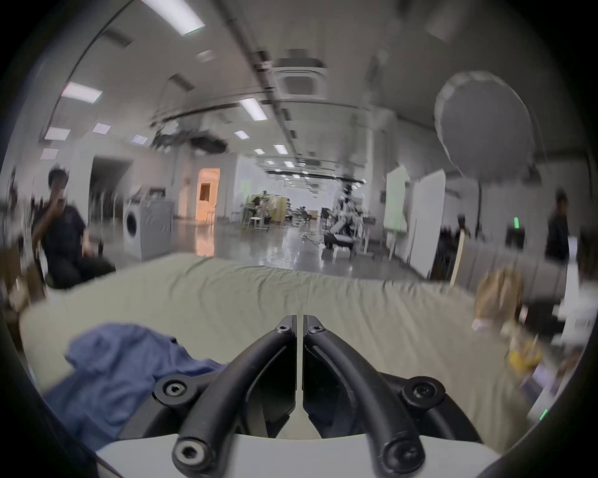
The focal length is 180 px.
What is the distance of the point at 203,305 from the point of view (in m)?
0.524

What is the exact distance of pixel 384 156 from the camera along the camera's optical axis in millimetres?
5137

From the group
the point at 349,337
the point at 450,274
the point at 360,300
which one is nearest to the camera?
the point at 349,337

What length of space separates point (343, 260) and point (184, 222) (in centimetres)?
551.0

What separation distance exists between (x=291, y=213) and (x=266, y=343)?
700.8 cm

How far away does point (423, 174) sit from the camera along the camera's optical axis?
509.6 centimetres

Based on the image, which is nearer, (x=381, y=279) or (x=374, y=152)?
(x=381, y=279)

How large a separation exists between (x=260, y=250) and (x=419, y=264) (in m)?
3.055

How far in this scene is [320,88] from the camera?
8.321 ft

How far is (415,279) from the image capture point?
2.485 metres

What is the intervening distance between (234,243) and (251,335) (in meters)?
3.596

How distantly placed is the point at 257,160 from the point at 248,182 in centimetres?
100.9

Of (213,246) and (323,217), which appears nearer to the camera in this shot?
(213,246)

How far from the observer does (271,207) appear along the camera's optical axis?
6.719 metres

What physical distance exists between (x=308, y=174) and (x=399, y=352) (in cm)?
691.5

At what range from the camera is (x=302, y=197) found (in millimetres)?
6850

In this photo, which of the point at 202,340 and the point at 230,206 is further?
the point at 230,206

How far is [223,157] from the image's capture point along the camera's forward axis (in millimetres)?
6270

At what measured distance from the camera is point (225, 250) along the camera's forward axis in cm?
315.8

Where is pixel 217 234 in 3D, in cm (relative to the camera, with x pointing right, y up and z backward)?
(-220.9, 14.6, -446.9)

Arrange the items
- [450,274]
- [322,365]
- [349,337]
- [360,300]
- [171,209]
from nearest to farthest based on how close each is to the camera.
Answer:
1. [322,365]
2. [349,337]
3. [360,300]
4. [171,209]
5. [450,274]

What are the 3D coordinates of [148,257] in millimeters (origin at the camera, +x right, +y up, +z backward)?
(-1986, -232, -1778)

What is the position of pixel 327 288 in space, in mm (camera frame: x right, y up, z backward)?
(137, -233, -830)
